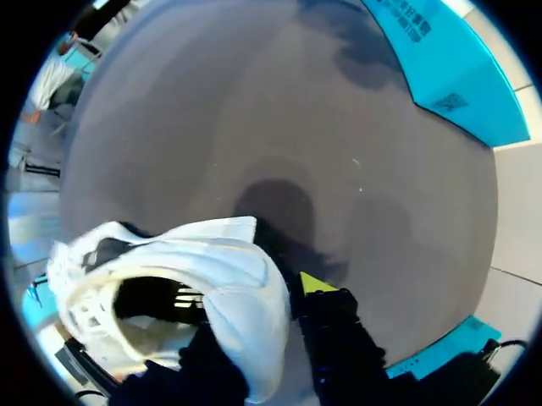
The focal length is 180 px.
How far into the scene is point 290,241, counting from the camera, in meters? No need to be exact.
It's 0.15 meters away.
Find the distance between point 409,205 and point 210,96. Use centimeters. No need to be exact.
It comes to 24 centimeters.
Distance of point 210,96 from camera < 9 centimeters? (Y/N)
N.
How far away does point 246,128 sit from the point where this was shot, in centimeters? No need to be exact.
Maybe 15 centimeters.
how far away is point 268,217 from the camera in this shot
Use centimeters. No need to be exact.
15 centimeters from the camera.
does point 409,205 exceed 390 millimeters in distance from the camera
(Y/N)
N.
